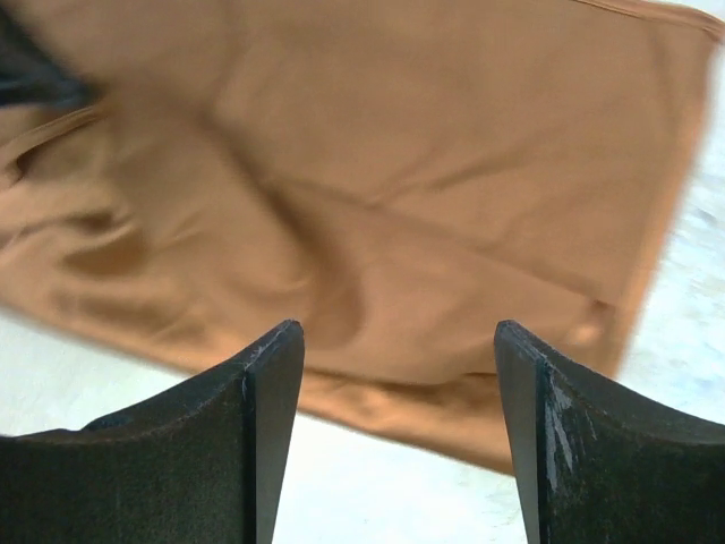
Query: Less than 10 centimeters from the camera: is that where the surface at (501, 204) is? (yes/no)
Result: no
